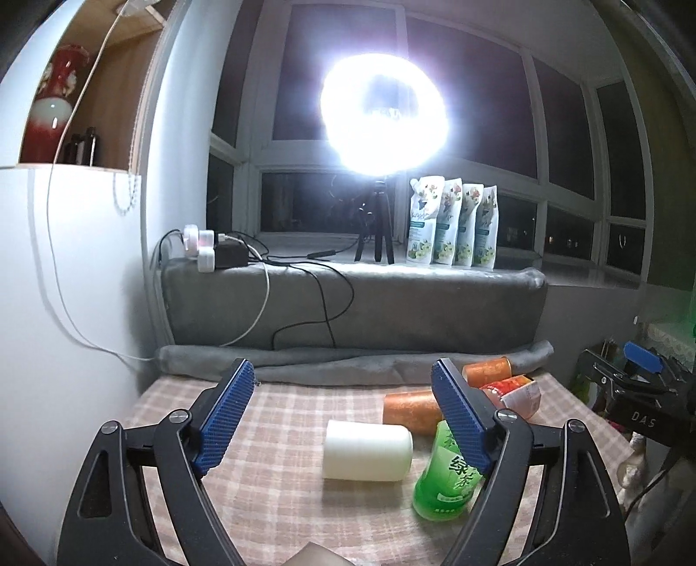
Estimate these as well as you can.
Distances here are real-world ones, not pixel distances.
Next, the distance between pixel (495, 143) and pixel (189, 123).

144.5 centimeters

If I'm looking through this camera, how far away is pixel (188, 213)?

61.3 centimeters

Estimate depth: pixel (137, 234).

41.7 centimeters

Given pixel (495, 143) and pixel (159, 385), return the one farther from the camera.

Pixel (495, 143)

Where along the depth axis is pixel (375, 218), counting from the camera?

52.7 centimeters

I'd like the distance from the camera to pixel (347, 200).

122.8 centimeters

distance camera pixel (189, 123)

52.0 centimeters

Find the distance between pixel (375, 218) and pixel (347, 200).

75.7 centimeters

